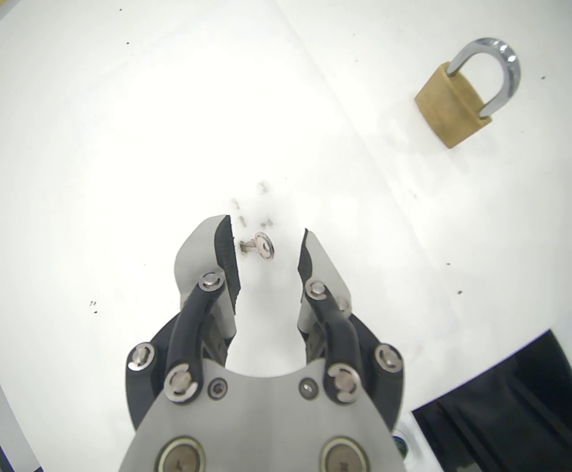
### How far away from the viewer does the surface at (370, 31) sit?
Roughly 158 mm

### which is deeper the surface at (436, 383) or the surface at (119, 145)
The surface at (119, 145)

### Quick one: the surface at (337, 132) or the surface at (59, 329), which is farther out from the camera?
The surface at (59, 329)

### In this picture, how far from the camera is the surface at (163, 210)?
Roughly 175 mm

### Work out how far the surface at (300, 46) is from the camera's viewpoint.
Roughly 167 mm

